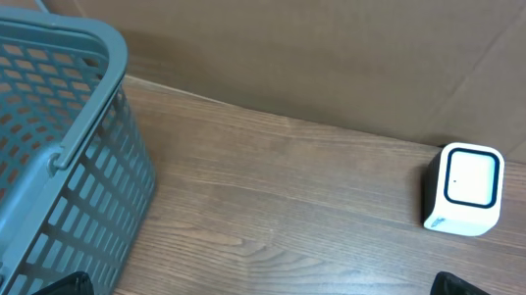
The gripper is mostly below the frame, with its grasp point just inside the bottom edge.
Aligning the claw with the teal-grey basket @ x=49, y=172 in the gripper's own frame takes 181mm left and 45mm down.
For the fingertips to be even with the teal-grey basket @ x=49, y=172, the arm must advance 179mm.
